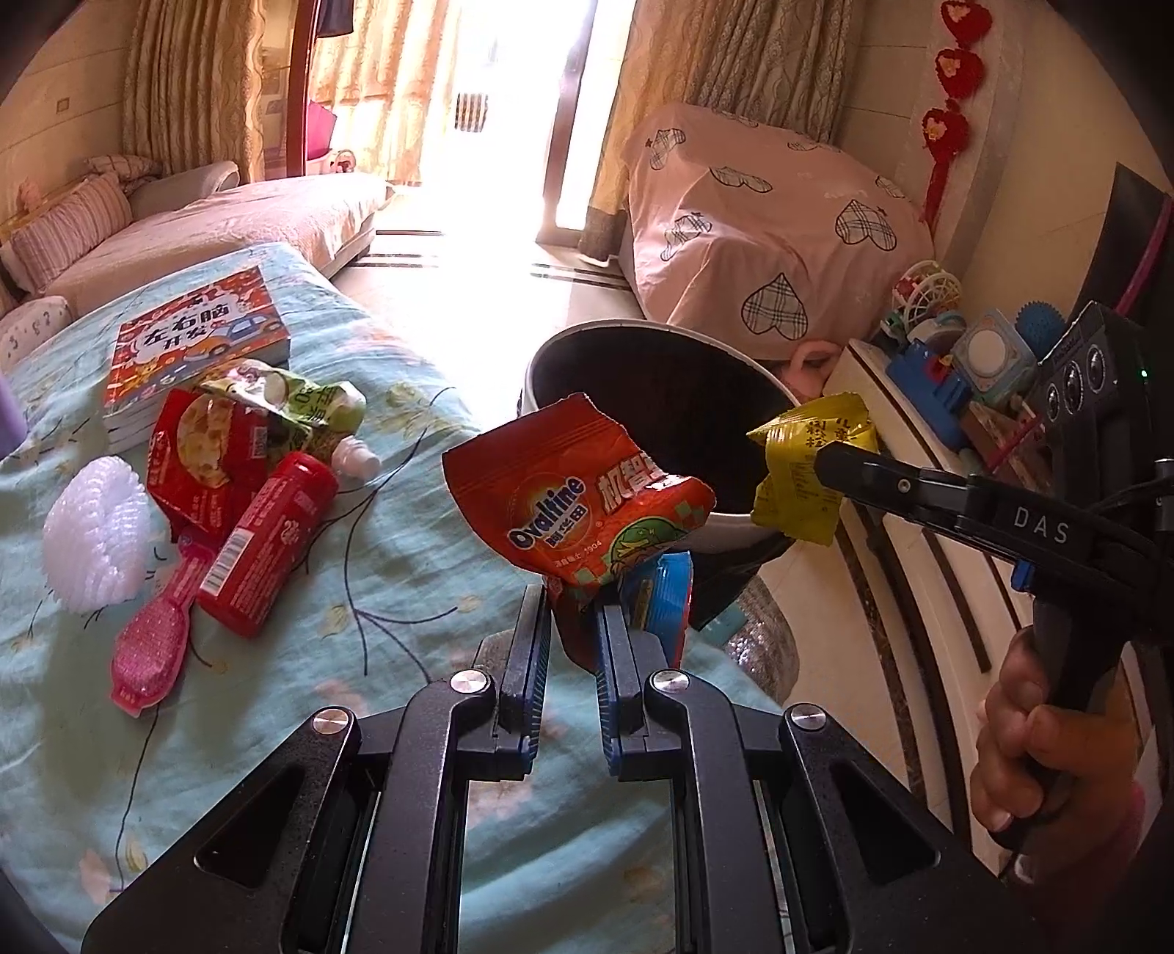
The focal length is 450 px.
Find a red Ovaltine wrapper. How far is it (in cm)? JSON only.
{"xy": [579, 505], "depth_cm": 11.6}
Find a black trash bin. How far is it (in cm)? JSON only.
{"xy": [660, 366], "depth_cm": 36.1}
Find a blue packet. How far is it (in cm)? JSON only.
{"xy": [664, 599], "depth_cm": 12.8}
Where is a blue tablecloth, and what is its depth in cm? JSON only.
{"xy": [367, 557], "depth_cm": 19.5}
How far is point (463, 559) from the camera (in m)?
0.200
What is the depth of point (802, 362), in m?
1.148
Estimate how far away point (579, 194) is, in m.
1.857
